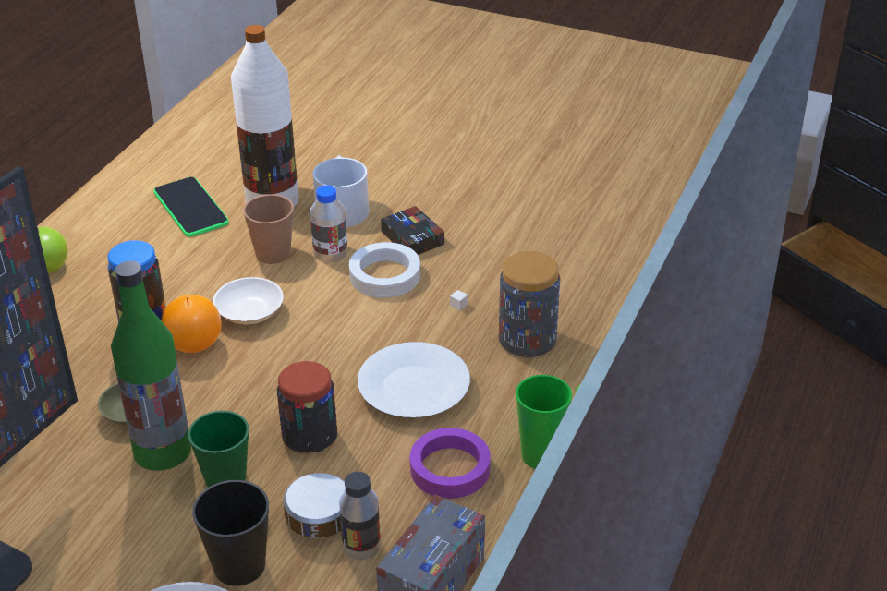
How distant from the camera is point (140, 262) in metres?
1.88

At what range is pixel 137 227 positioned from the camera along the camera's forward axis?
2.19 meters

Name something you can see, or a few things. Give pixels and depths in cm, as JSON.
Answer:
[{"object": "cup", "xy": [217, 439], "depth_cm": 175.5}]

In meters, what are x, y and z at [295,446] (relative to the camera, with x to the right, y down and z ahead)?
(-0.194, 0.197, 1.780)

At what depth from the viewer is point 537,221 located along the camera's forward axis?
2.20 m

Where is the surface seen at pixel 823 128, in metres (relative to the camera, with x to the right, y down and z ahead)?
(0.936, -0.410, 3.357)

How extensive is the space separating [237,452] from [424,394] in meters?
0.30

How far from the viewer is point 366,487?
1590 millimetres

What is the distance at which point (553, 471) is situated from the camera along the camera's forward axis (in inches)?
52.89

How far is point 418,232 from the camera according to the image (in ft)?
7.00

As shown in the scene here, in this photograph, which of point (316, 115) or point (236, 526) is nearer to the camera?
point (236, 526)

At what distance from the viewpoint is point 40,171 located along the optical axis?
3.60 meters

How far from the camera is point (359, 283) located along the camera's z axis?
6.726 ft

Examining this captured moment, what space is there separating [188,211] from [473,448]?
71.3 centimetres

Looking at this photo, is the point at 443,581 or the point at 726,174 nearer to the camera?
the point at 443,581

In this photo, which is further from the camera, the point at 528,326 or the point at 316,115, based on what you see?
the point at 316,115

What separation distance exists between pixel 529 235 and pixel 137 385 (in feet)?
2.44

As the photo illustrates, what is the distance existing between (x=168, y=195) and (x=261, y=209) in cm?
21.8
